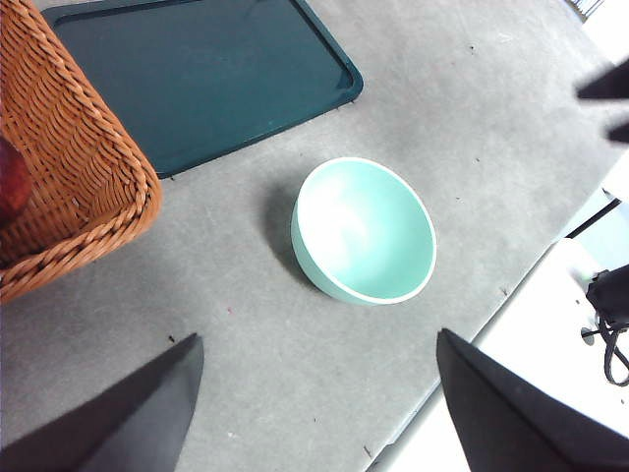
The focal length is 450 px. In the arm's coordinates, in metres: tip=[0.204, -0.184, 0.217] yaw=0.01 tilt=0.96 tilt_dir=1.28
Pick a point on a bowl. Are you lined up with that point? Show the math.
Bowl: pixel (364, 231)
Going straight down, the gripper lands at: (204, 435)
Gap right in the picture ≈ 0.120 m
Gap up in the picture ≈ 0.174 m
Picture right, in the arm's axes = (cos(yaw), sin(yaw)) = (cos(0.01), sin(0.01)) = (1.000, 0.010)
Picture up, in the arm's axes = (-sin(yaw), cos(yaw)) = (-0.010, 1.000)
Move = gap right * picture right + gap up * picture up = 0.120 * (1.000, 0.010) + 0.174 * (-0.010, 1.000) = (0.118, 0.175) m
New position = tip + move = (0.204, -0.184) + (0.118, 0.175) = (0.322, -0.009) m
Distance to move = sqrt(0.118^2 + 0.175^2) = 0.211 m
Lined up (within 0.02 m)? 0.211 >= 0.02, so no
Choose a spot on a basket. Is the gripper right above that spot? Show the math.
Basket: pixel (69, 167)
Going straight down, the gripper lands at: (204, 435)
Gap right in the picture ≈ -0.111 m
Gap up in the picture ≈ 0.151 m
Picture right, in the arm's axes = (cos(yaw), sin(yaw)) = (cos(0.01), sin(0.01)) = (1.000, 0.010)
Picture up, in the arm's axes = (-sin(yaw), cos(yaw)) = (-0.010, 1.000)
Move = gap right * picture right + gap up * picture up = -0.111 * (1.000, 0.010) + 0.151 * (-0.010, 1.000) = (-0.113, 0.150) m
New position = tip + move = (0.204, -0.184) + (-0.113, 0.150) = (0.091, -0.034) m
Distance to move = sqrt((-0.113)^2 + 0.150^2) = 0.188 m
Lined up (within 0.02 m)? 0.188 >= 0.02, so no
